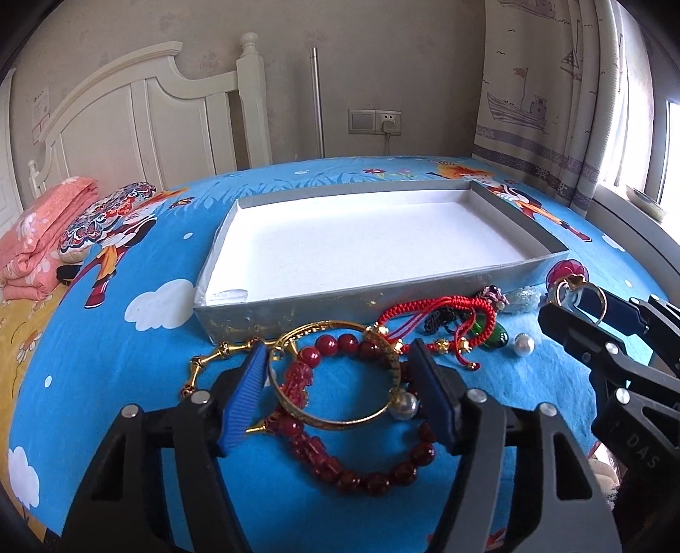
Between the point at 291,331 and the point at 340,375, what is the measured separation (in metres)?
0.036

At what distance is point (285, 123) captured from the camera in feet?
2.389

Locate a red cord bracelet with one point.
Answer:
(441, 315)

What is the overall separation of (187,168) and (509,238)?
941 mm

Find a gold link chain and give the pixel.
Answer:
(224, 350)

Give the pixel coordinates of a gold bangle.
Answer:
(340,379)

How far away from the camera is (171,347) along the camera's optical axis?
143 millimetres

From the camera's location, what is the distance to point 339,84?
656 millimetres

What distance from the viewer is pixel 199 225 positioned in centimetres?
28.2

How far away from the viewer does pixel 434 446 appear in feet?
0.313

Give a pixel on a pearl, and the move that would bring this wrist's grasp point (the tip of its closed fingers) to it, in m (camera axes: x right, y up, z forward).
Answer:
[403, 406], offset (0.029, -0.022, -0.026)

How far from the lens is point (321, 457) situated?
8.8cm

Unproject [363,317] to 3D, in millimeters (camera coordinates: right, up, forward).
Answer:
(14, -22, 151)

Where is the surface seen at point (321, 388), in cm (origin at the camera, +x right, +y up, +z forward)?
(-0.9, -5.4, 12.4)

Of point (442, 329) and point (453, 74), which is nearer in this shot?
point (442, 329)

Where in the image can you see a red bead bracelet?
[365,464]

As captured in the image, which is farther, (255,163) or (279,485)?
(255,163)

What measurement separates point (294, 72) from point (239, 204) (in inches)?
26.60

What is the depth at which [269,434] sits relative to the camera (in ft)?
0.332

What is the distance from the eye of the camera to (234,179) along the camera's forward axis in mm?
413

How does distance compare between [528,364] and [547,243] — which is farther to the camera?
[547,243]

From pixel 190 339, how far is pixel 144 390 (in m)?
0.048
